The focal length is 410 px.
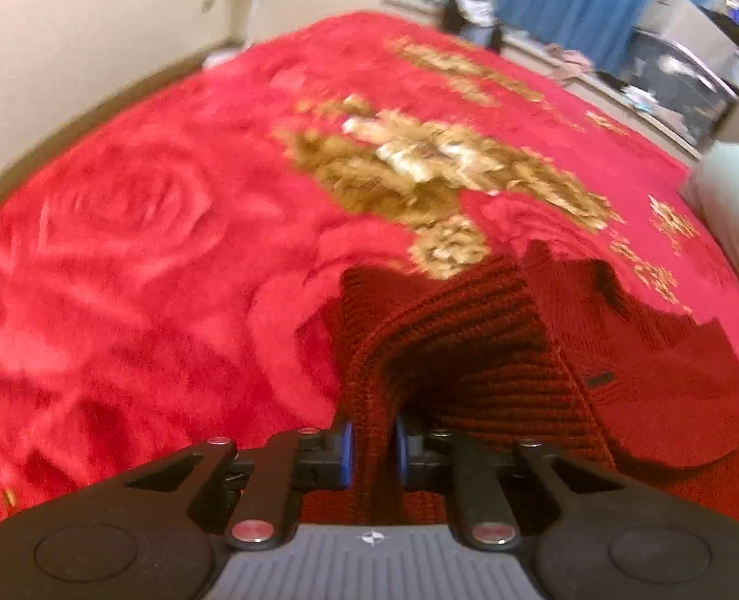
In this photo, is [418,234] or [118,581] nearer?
[118,581]

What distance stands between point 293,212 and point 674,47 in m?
2.339

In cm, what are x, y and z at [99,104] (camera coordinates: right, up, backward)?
(-99.9, 73.3, -114.3)

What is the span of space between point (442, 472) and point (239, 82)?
1.884 ft

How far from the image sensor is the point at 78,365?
190 mm

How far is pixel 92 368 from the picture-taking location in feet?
0.631

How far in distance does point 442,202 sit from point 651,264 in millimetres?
357

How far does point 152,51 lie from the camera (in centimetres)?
128.8

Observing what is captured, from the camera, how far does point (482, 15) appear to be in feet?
5.003

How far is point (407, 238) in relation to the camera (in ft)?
1.164

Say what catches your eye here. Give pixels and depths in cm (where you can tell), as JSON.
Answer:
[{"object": "dark red knit sweater", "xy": [502, 364]}, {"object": "red floral blanket", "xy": [139, 276], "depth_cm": 24.4}]

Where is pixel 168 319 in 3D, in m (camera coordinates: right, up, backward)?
(-0.124, -0.011, -0.231)

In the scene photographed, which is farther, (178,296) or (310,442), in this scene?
(178,296)

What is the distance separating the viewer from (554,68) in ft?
5.367

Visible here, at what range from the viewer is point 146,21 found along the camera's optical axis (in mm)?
1152

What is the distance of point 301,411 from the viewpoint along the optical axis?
0.725 feet

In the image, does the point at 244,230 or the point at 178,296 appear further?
the point at 244,230

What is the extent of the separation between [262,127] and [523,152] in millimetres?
421
